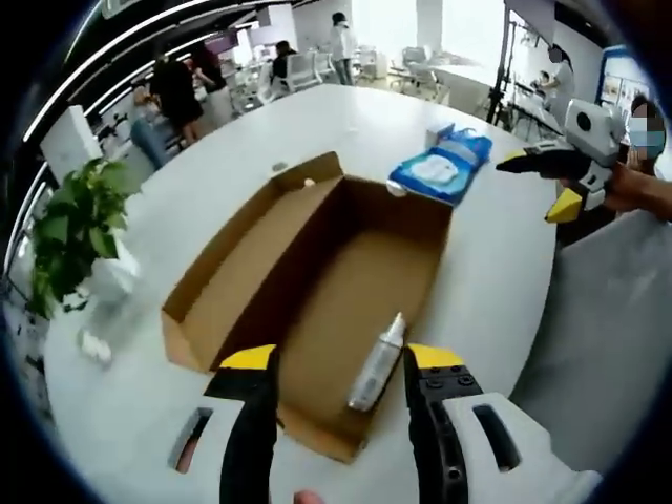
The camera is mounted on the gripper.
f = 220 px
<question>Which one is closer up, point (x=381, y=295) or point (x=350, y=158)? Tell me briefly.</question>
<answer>Point (x=381, y=295) is the nearer one.</answer>
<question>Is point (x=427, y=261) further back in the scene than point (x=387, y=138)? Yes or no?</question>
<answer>no</answer>
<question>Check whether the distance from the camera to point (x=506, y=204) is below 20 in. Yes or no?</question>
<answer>yes</answer>
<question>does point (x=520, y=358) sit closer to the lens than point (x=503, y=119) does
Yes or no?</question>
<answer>yes</answer>
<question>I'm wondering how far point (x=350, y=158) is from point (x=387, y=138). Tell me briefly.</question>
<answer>Roughly 5.5 in in a straight line.</answer>
